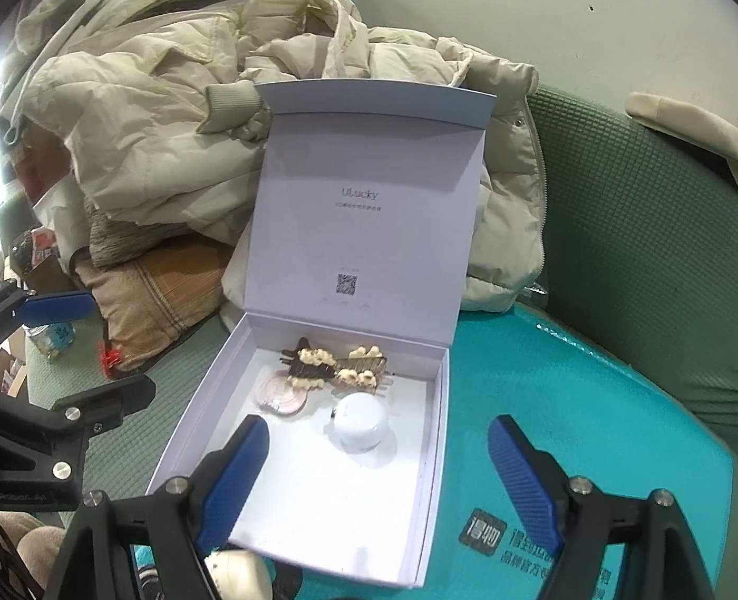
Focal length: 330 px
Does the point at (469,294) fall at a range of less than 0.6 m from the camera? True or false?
true

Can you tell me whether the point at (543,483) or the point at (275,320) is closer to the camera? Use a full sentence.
Out of the point at (543,483) and the point at (275,320), closest to the camera is the point at (543,483).

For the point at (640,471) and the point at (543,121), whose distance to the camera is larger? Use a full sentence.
From the camera's viewpoint, the farther of the point at (640,471) and the point at (543,121) is the point at (543,121).

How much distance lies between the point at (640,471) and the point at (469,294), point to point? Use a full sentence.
Measured point to point, the point at (640,471) and the point at (469,294) are 0.31 m apart.

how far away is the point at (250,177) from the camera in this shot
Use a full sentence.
From where the picture was taken, the point at (250,177) is about 0.33 m away.

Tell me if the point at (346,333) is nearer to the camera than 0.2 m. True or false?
false

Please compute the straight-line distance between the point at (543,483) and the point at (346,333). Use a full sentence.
The direct distance between the point at (543,483) and the point at (346,333) works out to 0.26 m.

